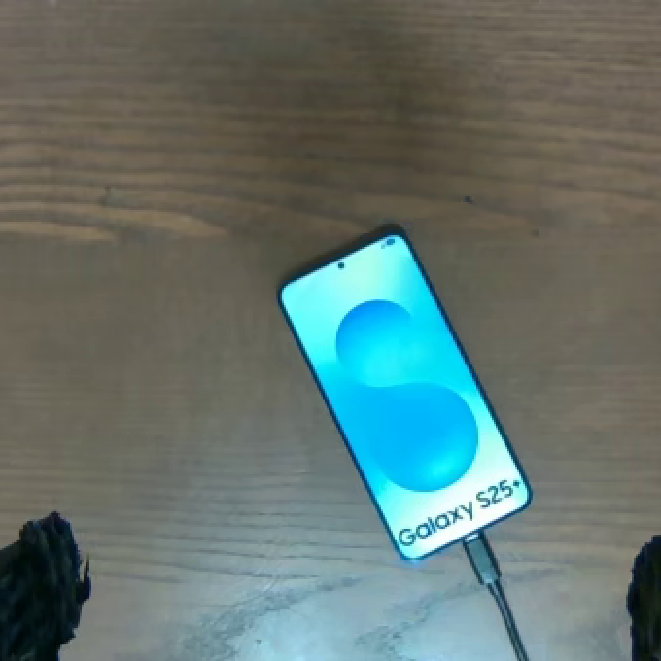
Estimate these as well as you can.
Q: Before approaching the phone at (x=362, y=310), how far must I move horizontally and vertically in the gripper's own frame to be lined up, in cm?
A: The in-plane displacement from the gripper axis to the phone at (x=362, y=310) amounts to 0.3 cm right and 5.3 cm down.
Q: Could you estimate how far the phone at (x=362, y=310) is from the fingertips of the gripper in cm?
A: From the end effector fingertips to the phone it is 23.8 cm.
